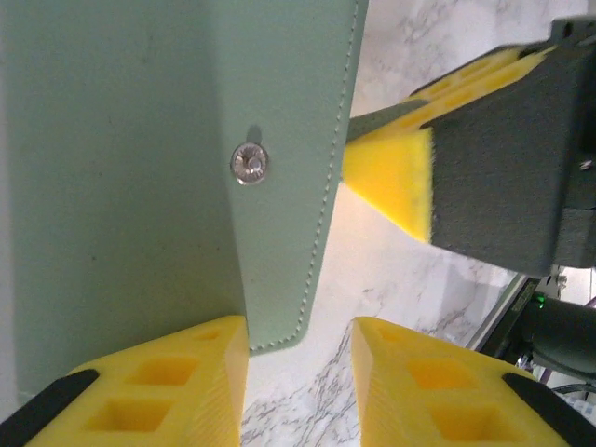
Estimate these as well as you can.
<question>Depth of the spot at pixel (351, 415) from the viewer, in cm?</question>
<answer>Around 17.5cm</answer>
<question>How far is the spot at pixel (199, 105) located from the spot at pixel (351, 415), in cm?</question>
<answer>Around 16.1cm</answer>
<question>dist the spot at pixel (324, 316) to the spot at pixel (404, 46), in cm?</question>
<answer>Around 13.1cm</answer>
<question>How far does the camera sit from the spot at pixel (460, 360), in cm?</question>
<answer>Around 6.8cm</answer>
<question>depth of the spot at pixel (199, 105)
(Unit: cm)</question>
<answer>Around 7.6cm</answer>
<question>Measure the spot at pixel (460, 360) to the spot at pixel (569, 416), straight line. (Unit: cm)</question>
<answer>Around 1.8cm</answer>
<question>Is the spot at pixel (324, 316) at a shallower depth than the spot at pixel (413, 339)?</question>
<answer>No</answer>
